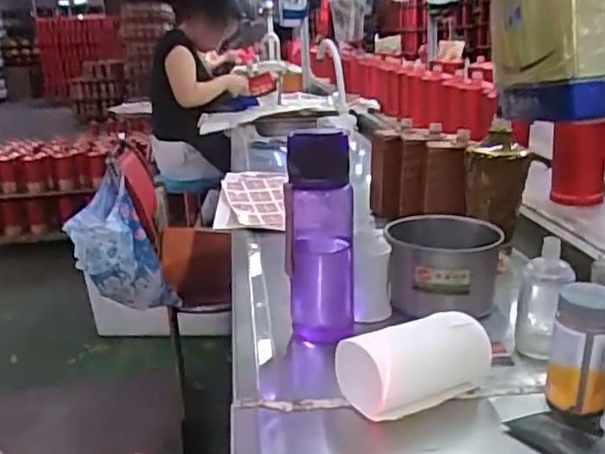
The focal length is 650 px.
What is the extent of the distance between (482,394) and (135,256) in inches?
39.02

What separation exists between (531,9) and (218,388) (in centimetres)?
157.3

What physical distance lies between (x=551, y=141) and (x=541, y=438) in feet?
2.764

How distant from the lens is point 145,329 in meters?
2.338

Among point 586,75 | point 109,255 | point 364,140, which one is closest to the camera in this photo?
point 586,75

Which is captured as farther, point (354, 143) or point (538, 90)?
point (354, 143)

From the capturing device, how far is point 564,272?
0.658 m

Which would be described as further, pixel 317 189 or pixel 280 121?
pixel 280 121

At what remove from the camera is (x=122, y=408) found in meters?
1.746

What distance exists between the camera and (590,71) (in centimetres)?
45.2

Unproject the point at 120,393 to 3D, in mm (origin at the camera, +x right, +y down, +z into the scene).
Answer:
(-511, 468, 1841)

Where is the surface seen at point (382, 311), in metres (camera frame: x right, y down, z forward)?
(0.094, 0.100, 0.766)

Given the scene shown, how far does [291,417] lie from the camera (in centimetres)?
58.4

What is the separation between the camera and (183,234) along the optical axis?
178.0 centimetres

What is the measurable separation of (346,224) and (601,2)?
0.360 meters

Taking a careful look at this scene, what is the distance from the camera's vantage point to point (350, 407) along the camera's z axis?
58.9 centimetres

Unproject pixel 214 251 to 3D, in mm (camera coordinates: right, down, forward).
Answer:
(-214, 61, 1595)

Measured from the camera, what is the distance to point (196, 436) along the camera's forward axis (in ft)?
5.867

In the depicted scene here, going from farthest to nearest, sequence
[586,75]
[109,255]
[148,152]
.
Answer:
[148,152] → [109,255] → [586,75]

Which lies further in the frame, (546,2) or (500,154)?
(500,154)

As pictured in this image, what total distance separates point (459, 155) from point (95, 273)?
799 mm

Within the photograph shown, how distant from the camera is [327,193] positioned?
0.675 meters

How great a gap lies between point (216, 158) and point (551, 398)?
206.8 cm
